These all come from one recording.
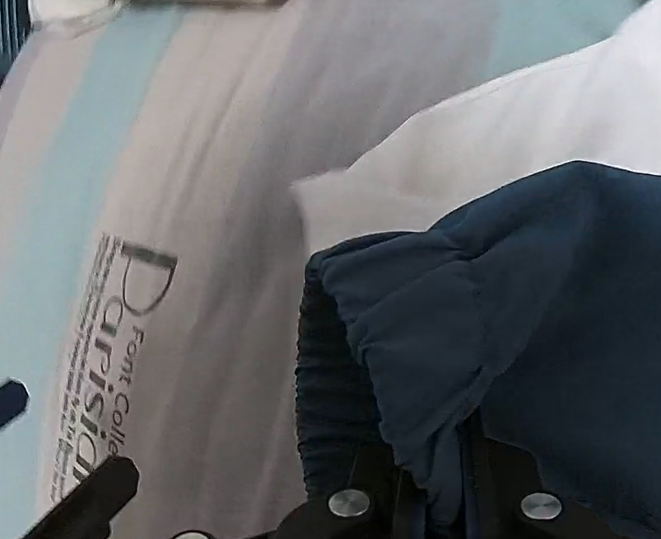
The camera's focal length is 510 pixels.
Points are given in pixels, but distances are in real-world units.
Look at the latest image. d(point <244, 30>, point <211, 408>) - 0.29 m.
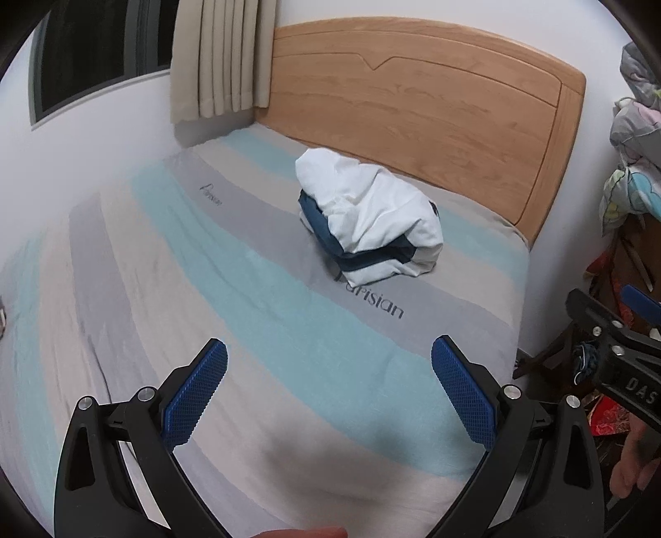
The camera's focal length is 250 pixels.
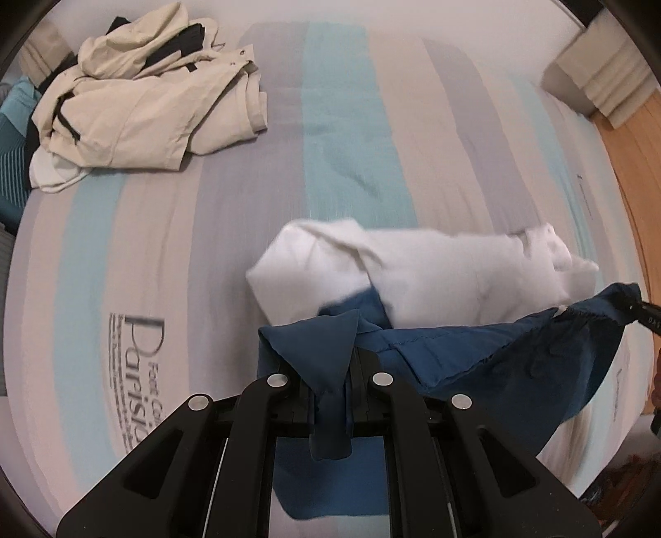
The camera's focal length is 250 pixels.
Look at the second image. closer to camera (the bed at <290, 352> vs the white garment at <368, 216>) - The bed.
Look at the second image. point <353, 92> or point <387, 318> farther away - Point <353, 92>.
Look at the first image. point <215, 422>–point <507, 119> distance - 0.24 m.
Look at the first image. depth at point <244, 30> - 0.38 m.
